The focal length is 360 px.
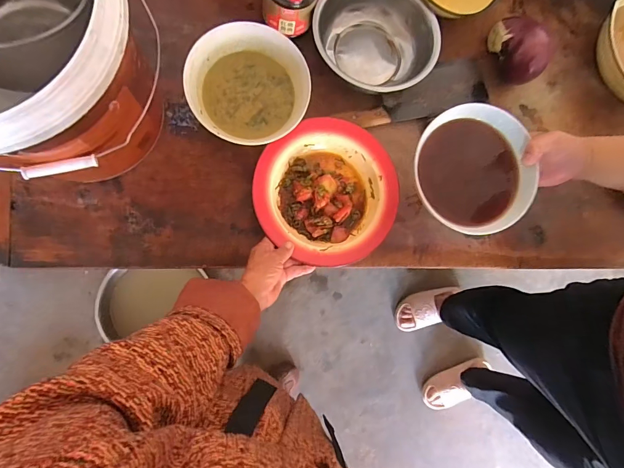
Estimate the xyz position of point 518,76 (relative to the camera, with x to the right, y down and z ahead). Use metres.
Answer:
(0.354, -0.270, 0.619)

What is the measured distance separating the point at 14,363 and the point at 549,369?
1321 mm

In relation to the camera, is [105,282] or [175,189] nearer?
[175,189]

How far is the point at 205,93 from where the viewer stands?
20.58 inches

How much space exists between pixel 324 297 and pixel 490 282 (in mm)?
581

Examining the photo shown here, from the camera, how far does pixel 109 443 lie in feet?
0.596

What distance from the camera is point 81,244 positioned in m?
0.542

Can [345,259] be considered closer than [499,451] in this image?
Yes

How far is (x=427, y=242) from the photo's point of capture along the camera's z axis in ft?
2.031

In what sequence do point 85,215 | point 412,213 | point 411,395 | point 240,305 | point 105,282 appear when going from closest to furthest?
1. point 240,305
2. point 85,215
3. point 412,213
4. point 105,282
5. point 411,395

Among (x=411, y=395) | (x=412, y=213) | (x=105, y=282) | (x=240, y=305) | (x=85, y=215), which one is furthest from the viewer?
(x=411, y=395)

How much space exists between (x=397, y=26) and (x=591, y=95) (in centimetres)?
41.0

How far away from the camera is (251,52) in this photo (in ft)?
1.776

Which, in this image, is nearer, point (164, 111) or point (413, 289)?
point (164, 111)

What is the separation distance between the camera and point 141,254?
561mm

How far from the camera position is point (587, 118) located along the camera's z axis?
706mm

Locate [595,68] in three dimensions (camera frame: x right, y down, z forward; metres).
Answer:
(0.526, -0.308, 0.673)

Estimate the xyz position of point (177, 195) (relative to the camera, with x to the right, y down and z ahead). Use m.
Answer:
(-0.212, -0.061, 0.561)

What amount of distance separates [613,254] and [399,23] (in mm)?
578

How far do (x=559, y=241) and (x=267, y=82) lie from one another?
1.932 feet

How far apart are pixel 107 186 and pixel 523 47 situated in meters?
0.701

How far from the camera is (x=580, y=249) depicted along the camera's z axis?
0.675 m

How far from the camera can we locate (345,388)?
1.191m
